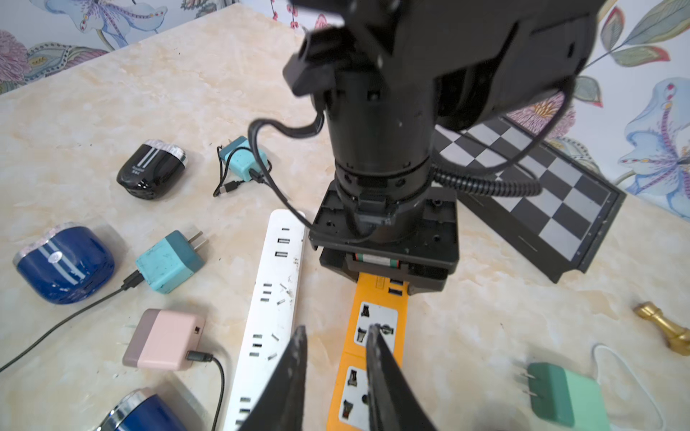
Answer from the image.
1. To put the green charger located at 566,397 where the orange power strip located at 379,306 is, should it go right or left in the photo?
Left.
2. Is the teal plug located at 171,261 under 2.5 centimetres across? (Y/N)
N.
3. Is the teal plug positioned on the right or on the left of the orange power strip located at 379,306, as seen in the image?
Left.
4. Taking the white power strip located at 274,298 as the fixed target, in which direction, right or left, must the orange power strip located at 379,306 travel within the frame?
Left.
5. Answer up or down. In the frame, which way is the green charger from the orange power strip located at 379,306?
Down.
